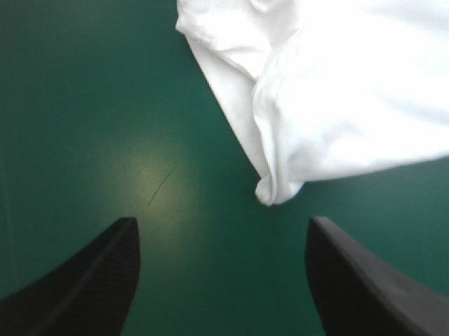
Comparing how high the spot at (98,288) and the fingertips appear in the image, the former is lower.
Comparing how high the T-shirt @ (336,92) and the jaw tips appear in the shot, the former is higher.
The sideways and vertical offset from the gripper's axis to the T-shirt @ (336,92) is 6 cm to the right and 4 cm up.
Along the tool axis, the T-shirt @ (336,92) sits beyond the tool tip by 9 cm.
